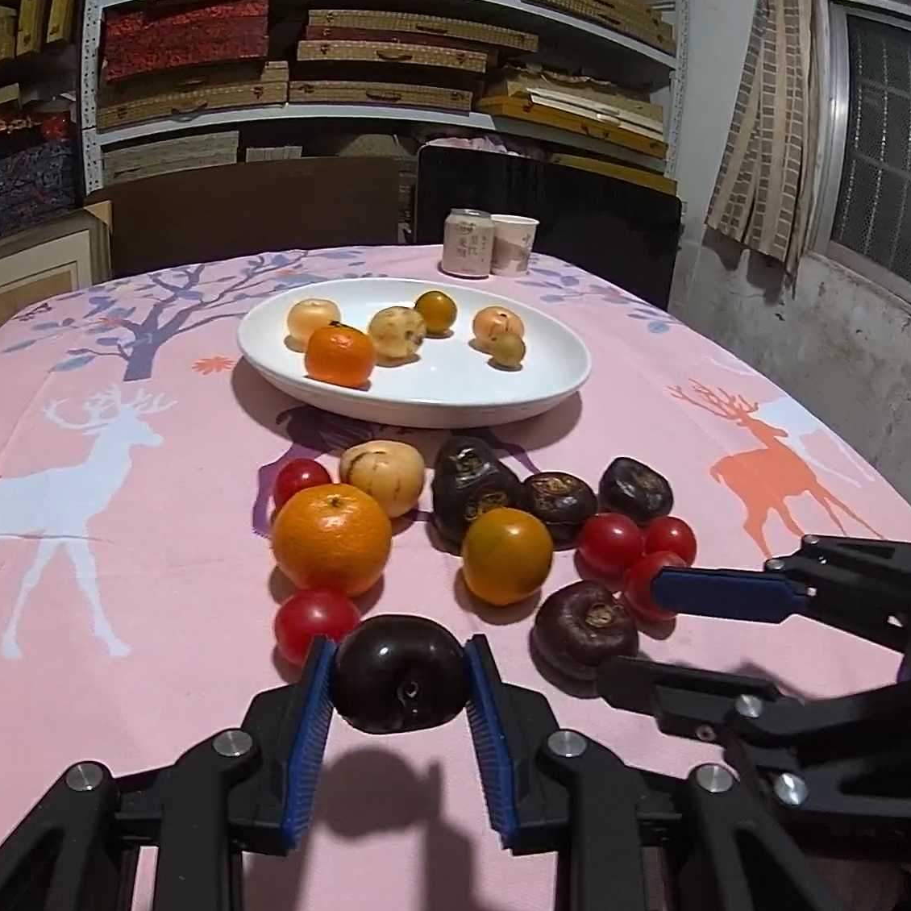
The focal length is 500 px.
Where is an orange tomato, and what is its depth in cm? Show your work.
Location: (339, 352)
Edges: (307, 344), (373, 366)
Span in the image = sqrt((373 - 307)^2 + (366 - 344)^2) = 70 px
True span ≈ 4.4 cm
Distance from the camera = focal length * true span / span in the image = 500 * 4.4 / 70 = 31.4 cm
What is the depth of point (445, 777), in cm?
14.7
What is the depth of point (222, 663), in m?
0.172
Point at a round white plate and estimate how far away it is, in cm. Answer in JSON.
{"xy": [451, 384], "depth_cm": 33.3}
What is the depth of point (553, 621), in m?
0.174
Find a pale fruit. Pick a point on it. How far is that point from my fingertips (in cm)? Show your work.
Where the fingertips would meet: at (396, 658), depth ≈ 13.1 cm
Pale fruit: at (388, 472), depth ≈ 21.6 cm
Forward = object depth - fingertip depth = 21.6 - 13.1 = 8.5 cm
Right of the fingertips ≈ -0.4 cm
Down from the fingertips ≈ -5.9 cm
Total distance = sqrt(forward^2 + right^2 + down^2) = sqrt(8.5^2 + (-0.4)^2 + (-5.9)^2) = 10.4 cm
